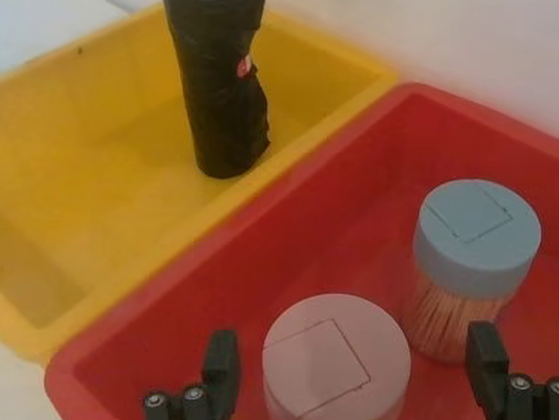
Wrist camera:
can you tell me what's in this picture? a robot gripper is over a red tray holding two lidded containers, next to a yellow tray with something wrapped in black standing in it.
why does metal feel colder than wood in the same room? metal conducts heat away from your skin faster than wood does.
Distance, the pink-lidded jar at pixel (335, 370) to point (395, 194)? 0.183m
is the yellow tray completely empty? no, something black is in it
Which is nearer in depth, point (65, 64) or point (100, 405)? Point (100, 405)
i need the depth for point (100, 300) 0.216m
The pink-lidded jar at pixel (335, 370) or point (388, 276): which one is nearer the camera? The pink-lidded jar at pixel (335, 370)
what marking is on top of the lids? lines forming a square-cornered shape
